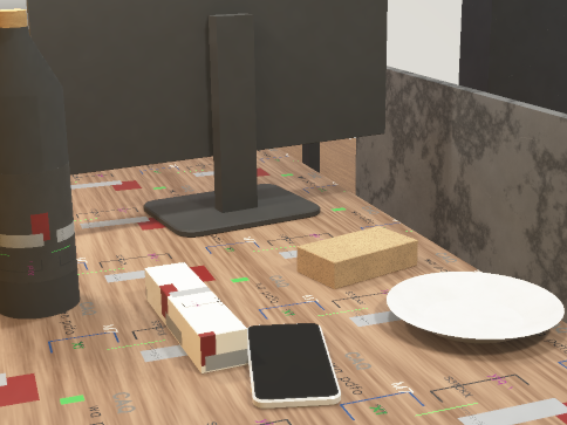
The range from the camera to point (x=246, y=89) is 121 centimeters.
Along the optical axis, the monitor seen at (x=211, y=48) lies beyond the phone seen at (x=291, y=367) by 40 centimeters.
As the crow flies, the monitor seen at (x=211, y=48) to the plate seen at (x=475, y=306) is 51 centimeters.
As the crow flies, point (x=246, y=89) to point (x=237, y=122) is 5 centimeters.
Of the box seen at (x=356, y=256) and point (x=300, y=207), the one sitting further away is point (x=300, y=207).
From the viewpoint of this photo, the plate seen at (x=475, y=306) is 93 centimeters away.
In terms of distance to the camera, between point (x=237, y=122) and point (x=117, y=413) the larger belongs to point (x=237, y=122).
